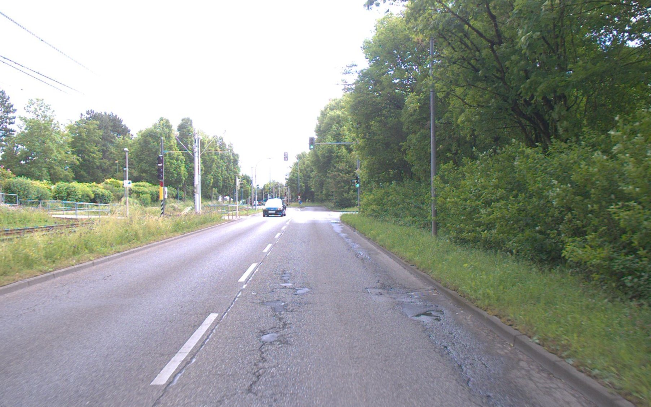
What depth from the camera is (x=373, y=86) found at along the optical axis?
24480 millimetres

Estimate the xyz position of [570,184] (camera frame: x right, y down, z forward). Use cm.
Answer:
(371, -28, 884)

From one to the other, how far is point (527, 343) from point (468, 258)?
5657 mm

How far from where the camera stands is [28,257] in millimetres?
11516

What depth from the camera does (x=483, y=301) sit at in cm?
794

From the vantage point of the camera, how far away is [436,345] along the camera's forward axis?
6364 millimetres

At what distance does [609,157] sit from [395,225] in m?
13.9

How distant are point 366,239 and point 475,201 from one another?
808cm

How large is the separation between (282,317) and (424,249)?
746 cm

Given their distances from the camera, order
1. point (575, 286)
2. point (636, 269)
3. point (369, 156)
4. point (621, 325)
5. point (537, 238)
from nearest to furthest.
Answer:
point (621, 325), point (636, 269), point (575, 286), point (537, 238), point (369, 156)

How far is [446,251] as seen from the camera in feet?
45.2

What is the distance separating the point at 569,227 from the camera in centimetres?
1013

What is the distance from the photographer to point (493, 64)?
1473 centimetres

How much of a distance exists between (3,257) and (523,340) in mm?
9381

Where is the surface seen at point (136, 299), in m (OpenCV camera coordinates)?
(-2.87, 1.39, 8.89)

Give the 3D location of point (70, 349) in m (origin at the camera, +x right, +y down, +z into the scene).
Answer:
(-2.63, 1.44, 6.02)

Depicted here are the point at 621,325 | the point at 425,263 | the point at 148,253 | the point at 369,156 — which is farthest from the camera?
the point at 369,156

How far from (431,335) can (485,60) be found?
8.36m

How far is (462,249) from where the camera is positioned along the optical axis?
13270 millimetres

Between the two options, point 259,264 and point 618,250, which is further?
point 259,264

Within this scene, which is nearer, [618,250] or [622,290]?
[622,290]

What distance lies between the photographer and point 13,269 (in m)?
10.5

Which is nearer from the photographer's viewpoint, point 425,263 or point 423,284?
point 423,284
